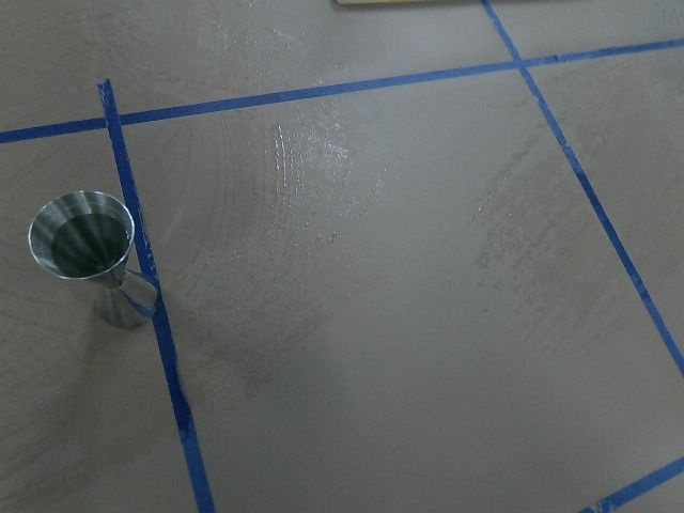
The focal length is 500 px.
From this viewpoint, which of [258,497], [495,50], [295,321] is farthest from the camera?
[495,50]

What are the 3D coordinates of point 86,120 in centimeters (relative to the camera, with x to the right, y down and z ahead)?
(-20.3, -11.0, 39.3)

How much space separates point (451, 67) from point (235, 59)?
21.1 centimetres

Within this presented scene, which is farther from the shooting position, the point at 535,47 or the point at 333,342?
the point at 535,47

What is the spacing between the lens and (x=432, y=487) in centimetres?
34.6

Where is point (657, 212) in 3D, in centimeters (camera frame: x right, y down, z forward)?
(30.8, -4.6, 48.4)

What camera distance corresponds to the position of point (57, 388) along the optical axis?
320 millimetres

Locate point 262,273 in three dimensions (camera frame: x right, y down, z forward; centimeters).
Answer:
(-6.1, 1.0, 37.7)

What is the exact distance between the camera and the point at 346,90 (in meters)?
0.458

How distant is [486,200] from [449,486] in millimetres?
240

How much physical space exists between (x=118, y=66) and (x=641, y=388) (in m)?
0.512

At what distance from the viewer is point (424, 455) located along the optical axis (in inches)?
13.90

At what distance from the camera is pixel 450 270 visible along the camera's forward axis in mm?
412

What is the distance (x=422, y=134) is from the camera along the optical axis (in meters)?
0.458

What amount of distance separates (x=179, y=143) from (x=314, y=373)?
0.213 metres

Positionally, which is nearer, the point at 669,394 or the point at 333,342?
the point at 333,342

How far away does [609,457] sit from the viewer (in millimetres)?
381

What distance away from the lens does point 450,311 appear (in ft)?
1.307

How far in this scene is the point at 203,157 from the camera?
0.402 m

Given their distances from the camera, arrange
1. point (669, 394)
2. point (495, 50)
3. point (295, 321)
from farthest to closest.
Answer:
point (495, 50) → point (669, 394) → point (295, 321)

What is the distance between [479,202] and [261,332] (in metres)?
0.225

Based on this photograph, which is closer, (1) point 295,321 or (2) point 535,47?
(1) point 295,321

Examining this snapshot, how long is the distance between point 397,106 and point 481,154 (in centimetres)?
9.1
